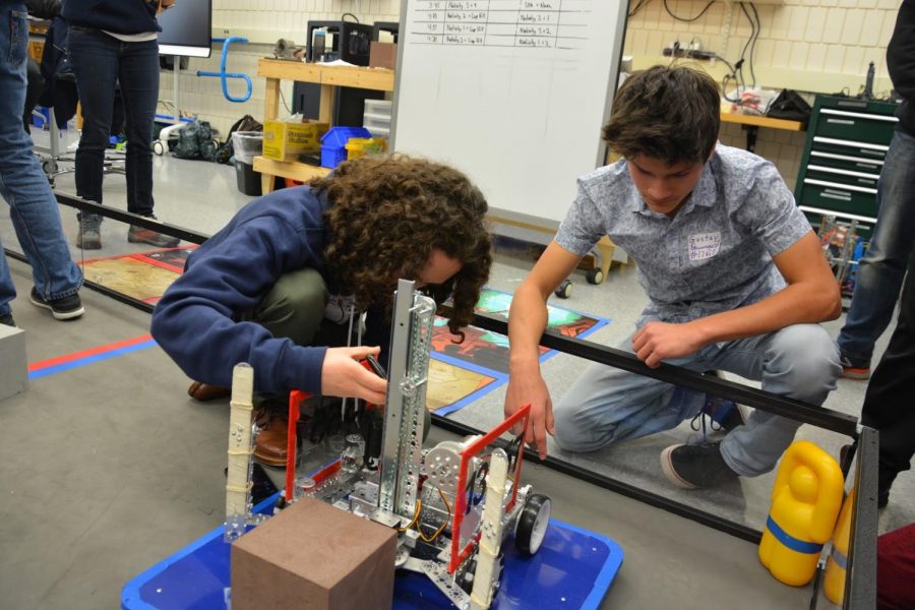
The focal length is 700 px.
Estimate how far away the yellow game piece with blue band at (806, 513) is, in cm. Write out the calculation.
Edges: (818, 446), (785, 584)
Actual span ≈ 23.2 cm
Apparent span = √((818 − 785)² + (584 − 446)²) = 142 px
Depth = focal length × actual span ÷ apparent span = 700 × 23.2 ÷ 142 = 114.4 cm
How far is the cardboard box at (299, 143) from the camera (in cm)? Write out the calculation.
Edges: (263, 125), (329, 127)
Actual span ≈ 33.7 cm
Apparent span = √((329 − 263)² + (127 − 125)²) = 66 px
Depth = focal length × actual span ÷ apparent span = 700 × 33.7 ÷ 66 = 357.4 cm
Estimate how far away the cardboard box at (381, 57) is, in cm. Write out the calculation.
Edges: (369, 55), (396, 55)
Actual span ≈ 14.0 cm
Apparent span = 396 − 369 = 27 px
Depth = focal length × actual span ÷ apparent span = 700 × 14.0 ÷ 27 = 363.0 cm
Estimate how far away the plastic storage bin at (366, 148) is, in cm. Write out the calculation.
Edges: (345, 148), (386, 141)
Actual span ≈ 20.2 cm
Apparent span = √((386 − 345)² + (148 − 141)²) = 42 px
Depth = focal length × actual span ÷ apparent span = 700 × 20.2 ÷ 42 = 336.7 cm
